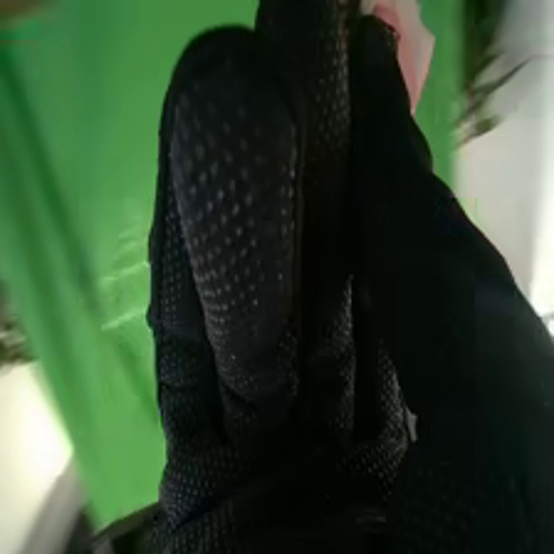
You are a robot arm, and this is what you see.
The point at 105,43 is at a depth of one hundred three centimetres.
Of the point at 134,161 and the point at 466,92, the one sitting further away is the point at 466,92.
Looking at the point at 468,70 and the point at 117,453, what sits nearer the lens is the point at 117,453.
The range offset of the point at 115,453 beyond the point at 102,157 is twenty-one centimetres.
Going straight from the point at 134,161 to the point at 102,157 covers twelve centimetres.
